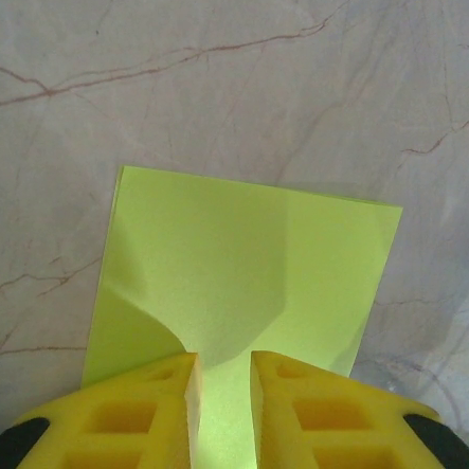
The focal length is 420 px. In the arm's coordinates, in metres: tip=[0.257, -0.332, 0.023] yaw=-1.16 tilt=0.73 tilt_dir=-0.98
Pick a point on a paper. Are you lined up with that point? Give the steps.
Paper: pixel (221, 268)
Going straight down, the gripper lands at: (211, 364)
Offset right in the image ≈ 0.003 m
Offset up in the image ≈ 0.024 m
Image right, in the arm's axes = (cos(yaw), sin(yaw)) = (cos(-1.16), sin(-1.16)) = (0.399, -0.917)
Image up, in the arm's axes = (-sin(yaw), cos(yaw)) = (0.917, 0.399)
Move = offset right · image right + offset up · image up = 0.003 · (0.399, -0.917) + 0.024 · (0.917, 0.399) = (0.023, 0.007) m
Goal = tip + move = (0.257, -0.332) + (0.023, 0.007) = (0.280, -0.325) m
Length of the move = √(0.023² + 0.007²) = 0.024 m
Lined up (within 0.02 m)? 0.024 ≥ 0.02, so no
